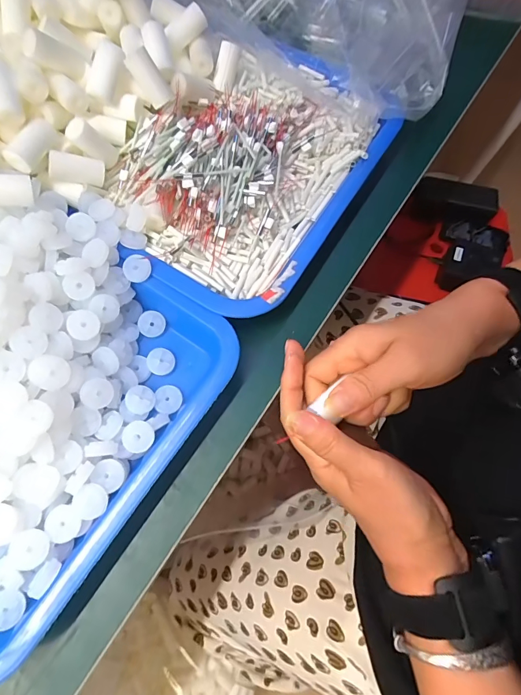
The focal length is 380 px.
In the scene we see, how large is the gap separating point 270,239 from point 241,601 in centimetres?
41.7

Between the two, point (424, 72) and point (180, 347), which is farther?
point (424, 72)

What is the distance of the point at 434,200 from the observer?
638mm

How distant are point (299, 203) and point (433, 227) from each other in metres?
0.435

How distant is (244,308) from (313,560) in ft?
1.015

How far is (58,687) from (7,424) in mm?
162

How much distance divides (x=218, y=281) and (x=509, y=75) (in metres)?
1.411

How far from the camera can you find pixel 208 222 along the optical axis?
1.040 feet

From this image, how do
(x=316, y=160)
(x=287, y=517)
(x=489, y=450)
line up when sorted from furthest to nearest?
(x=287, y=517)
(x=316, y=160)
(x=489, y=450)

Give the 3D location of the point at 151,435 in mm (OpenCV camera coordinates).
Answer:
(-75, 59, 263)

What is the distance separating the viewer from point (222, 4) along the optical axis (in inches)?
14.72

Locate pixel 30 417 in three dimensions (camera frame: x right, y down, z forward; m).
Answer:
(-0.138, 0.042, 0.228)

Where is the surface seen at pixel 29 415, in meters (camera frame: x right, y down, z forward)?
(-0.139, 0.040, 0.228)

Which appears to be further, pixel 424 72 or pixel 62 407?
pixel 424 72

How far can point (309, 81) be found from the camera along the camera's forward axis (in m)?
0.381

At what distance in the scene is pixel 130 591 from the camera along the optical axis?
252mm

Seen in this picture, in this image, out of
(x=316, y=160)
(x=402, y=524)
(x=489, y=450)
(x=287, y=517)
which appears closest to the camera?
(x=402, y=524)

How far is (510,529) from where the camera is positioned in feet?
0.837

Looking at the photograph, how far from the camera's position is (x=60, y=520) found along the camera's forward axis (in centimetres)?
23.9

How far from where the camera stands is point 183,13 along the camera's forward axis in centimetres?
32.5

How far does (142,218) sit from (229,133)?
0.099 meters

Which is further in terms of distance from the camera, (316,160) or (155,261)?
(316,160)

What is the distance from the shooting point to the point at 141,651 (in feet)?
2.233
